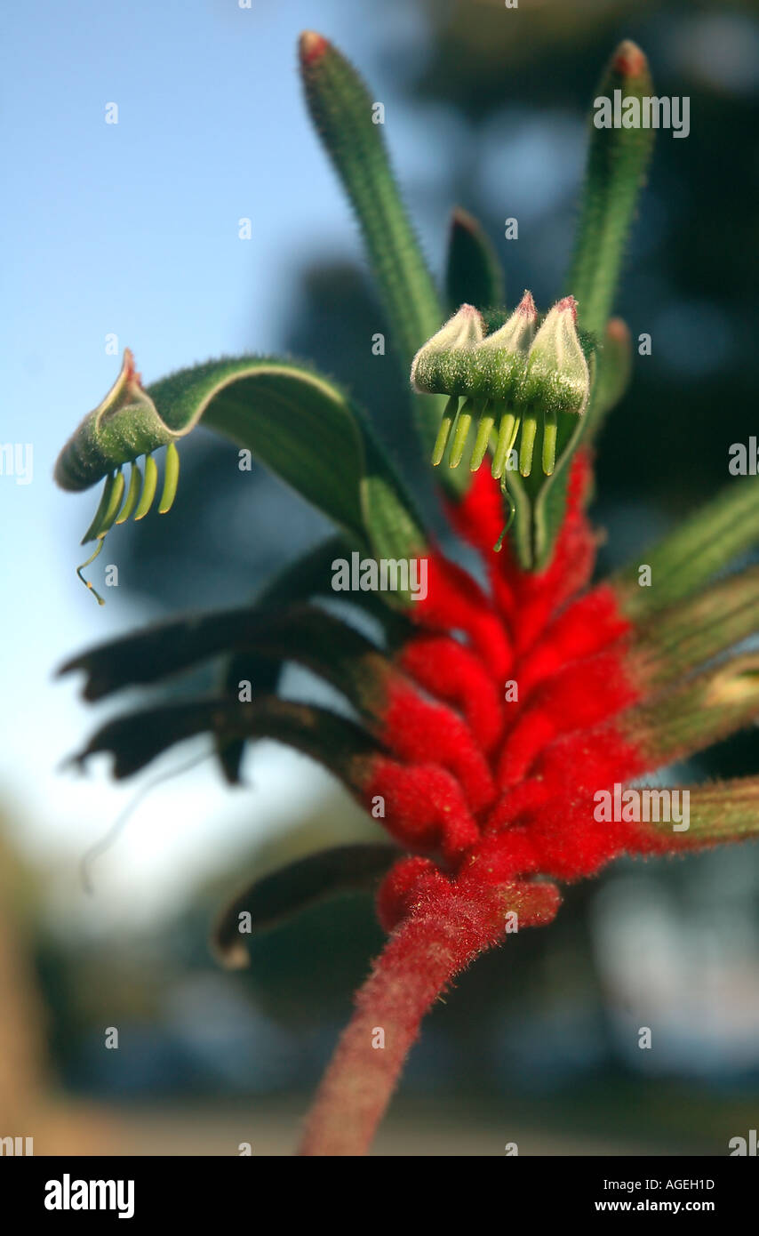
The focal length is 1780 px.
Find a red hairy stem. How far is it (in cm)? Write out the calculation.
Position in the image: (408, 998)
Endpoints: (304, 1153), (483, 889)
Apparent size = sqrt((483 - 304)**2 + (1153 - 889)**2) = 319 px
True size ~ 3.8 cm
Depth = focal length * true size / apparent size = 1780 * 3.8 / 319 = 21.2 cm
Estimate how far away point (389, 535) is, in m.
0.26
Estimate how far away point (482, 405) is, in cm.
21.1
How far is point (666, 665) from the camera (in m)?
0.26
